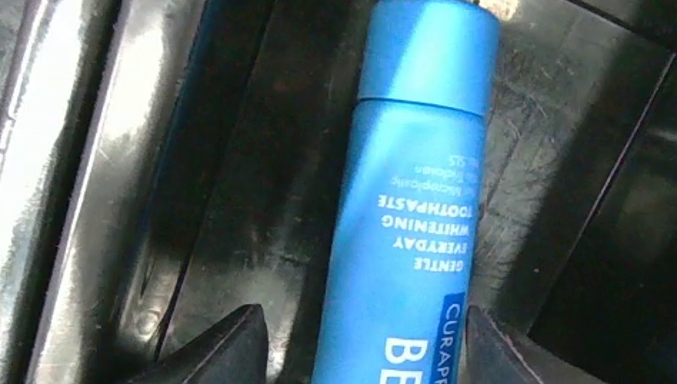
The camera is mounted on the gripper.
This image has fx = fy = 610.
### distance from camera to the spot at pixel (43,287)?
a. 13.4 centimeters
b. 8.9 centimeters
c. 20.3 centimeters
b

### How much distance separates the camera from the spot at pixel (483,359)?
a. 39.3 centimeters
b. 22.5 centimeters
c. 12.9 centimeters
c

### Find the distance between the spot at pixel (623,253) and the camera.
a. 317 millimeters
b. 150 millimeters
b

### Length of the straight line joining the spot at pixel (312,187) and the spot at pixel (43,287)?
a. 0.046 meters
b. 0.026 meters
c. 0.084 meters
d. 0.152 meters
c

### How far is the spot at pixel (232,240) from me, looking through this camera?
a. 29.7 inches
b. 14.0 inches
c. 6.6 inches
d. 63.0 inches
c

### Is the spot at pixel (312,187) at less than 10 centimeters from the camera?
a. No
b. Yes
a

